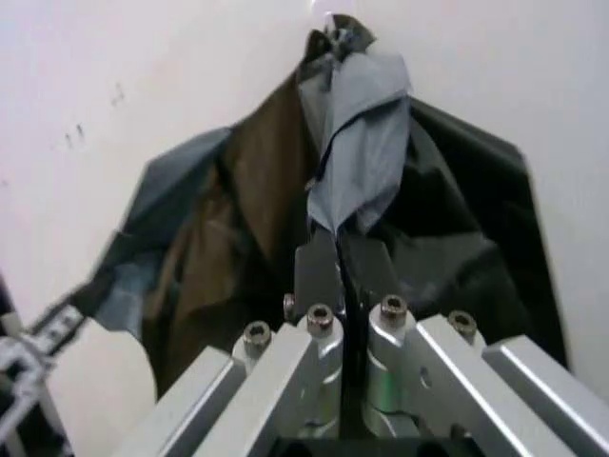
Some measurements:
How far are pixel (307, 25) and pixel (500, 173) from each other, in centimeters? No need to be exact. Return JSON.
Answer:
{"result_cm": 24}
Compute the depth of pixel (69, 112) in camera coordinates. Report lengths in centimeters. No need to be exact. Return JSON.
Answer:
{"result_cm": 50}
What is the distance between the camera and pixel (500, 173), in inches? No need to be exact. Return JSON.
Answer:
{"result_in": 11}
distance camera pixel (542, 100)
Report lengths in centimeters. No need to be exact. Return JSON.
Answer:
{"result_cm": 31}
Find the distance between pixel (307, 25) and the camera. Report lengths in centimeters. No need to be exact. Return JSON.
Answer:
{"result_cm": 37}
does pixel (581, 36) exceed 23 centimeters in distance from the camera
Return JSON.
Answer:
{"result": true}
